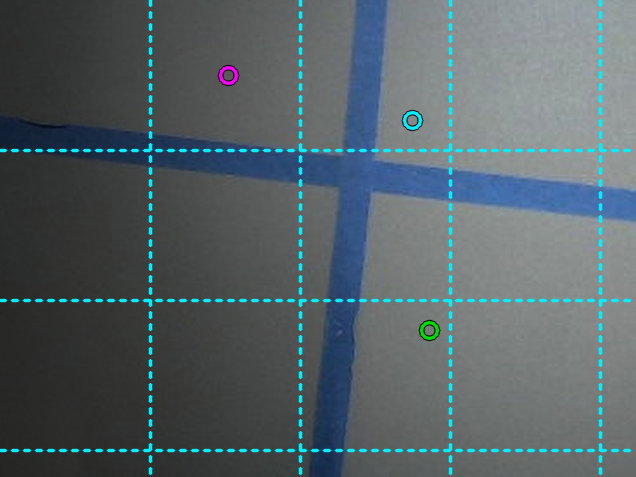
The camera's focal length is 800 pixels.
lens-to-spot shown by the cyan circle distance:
25 cm
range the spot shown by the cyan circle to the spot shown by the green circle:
7 cm
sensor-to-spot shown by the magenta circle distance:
25 cm
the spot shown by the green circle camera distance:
24 cm
